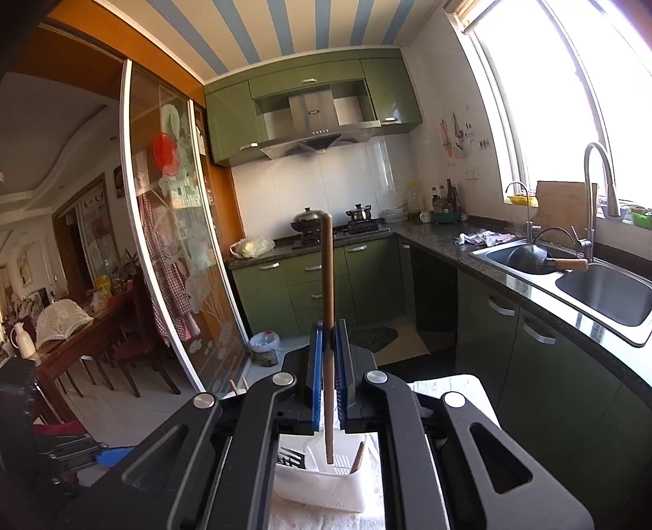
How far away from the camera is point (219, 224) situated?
184.0cm

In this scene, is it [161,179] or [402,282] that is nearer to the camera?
[161,179]

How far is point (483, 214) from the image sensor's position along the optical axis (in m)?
1.411

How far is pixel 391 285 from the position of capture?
1901mm

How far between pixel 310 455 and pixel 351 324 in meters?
1.820

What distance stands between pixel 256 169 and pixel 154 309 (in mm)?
1547

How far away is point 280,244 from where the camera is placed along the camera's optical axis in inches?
83.48

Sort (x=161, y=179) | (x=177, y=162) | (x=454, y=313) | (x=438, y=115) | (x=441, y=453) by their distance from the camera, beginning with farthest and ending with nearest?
1. (x=438, y=115)
2. (x=177, y=162)
3. (x=161, y=179)
4. (x=454, y=313)
5. (x=441, y=453)

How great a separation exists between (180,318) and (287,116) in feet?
6.360

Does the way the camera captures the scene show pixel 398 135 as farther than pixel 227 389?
Yes

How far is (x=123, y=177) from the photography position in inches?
31.38

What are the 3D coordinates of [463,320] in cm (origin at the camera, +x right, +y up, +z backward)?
(59.4, -21.7, -93.8)

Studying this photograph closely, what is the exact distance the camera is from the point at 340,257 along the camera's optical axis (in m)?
1.834

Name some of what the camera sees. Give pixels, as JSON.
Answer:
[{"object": "dark chopstick", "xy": [327, 309]}]

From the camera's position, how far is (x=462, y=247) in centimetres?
103.0

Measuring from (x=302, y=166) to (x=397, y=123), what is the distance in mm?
948

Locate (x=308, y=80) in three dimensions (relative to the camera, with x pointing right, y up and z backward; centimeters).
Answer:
(-12.7, 152.5, -161.0)

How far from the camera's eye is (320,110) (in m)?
1.756
